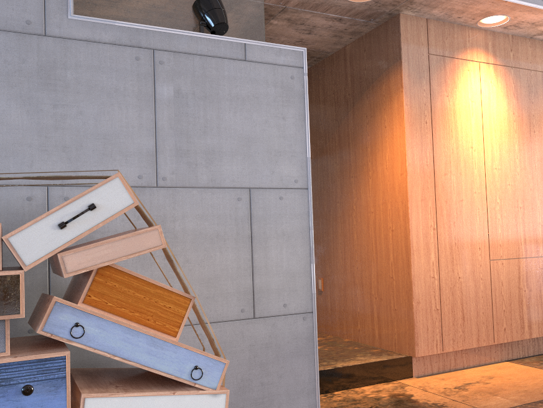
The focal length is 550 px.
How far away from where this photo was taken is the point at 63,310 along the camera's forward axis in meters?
1.85

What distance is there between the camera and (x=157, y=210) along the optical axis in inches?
108

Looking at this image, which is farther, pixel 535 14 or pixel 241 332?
pixel 535 14

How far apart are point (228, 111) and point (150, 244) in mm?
1212

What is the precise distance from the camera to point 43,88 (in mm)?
2575

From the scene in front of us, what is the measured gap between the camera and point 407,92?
162 inches

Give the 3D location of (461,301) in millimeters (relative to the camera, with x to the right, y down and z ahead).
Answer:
(1463, 751, 4197)

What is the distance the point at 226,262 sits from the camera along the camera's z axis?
9.48 ft

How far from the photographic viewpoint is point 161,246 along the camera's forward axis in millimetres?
1962

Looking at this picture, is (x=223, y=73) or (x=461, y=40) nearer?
(x=223, y=73)

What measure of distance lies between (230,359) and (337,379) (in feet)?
3.88

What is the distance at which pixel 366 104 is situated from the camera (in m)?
4.53

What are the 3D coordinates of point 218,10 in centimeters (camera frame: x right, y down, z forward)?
(-28, -103, 297)

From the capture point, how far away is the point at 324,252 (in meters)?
5.13

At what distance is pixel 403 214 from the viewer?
409 centimetres

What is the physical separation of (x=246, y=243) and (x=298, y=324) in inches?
21.4

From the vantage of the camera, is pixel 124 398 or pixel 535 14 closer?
pixel 124 398

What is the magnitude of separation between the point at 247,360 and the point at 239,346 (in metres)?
0.09

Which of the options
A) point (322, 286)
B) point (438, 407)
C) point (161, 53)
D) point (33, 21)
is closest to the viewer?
point (33, 21)

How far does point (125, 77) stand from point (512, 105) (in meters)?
3.32

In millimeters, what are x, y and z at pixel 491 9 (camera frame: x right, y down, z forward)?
(1647, -1456, 4127)

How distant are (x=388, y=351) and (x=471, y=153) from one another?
1.69 metres

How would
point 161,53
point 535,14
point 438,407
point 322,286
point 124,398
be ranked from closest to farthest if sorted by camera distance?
1. point 124,398
2. point 161,53
3. point 438,407
4. point 535,14
5. point 322,286
